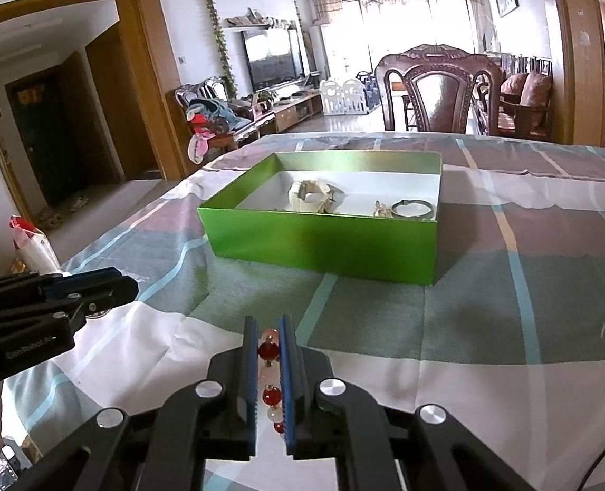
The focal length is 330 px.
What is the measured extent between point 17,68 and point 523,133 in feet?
18.963

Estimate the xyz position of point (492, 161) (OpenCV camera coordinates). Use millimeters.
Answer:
(374, -160, 542)

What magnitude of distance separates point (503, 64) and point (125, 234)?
444.2 centimetres

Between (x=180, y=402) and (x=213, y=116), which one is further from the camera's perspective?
(x=213, y=116)

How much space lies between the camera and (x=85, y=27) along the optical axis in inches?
106.88

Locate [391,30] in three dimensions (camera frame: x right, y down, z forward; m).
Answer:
(1.688, -3.801, 4.715)

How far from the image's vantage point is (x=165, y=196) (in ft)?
2.167

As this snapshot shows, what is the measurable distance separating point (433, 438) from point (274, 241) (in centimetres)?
30.6

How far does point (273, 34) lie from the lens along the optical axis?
428.0cm

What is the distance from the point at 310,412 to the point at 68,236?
3.506m

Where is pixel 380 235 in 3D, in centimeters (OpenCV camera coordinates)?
(7.2, -0.9, 29.5)

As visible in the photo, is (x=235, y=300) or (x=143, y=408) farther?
(x=235, y=300)

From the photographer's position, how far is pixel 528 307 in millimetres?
252

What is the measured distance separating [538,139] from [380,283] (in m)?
2.509

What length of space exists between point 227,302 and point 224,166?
493mm

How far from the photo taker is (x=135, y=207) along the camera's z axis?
2.886 metres

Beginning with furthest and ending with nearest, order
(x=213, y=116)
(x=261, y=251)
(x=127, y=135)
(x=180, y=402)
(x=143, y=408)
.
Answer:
1. (x=127, y=135)
2. (x=213, y=116)
3. (x=261, y=251)
4. (x=143, y=408)
5. (x=180, y=402)

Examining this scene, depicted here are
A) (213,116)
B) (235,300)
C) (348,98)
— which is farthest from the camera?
(348,98)

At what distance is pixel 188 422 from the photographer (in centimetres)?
6.5

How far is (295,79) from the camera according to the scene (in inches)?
193.54

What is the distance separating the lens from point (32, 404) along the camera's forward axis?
0.221 metres

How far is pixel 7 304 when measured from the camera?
0.143 meters

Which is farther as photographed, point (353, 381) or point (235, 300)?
point (235, 300)
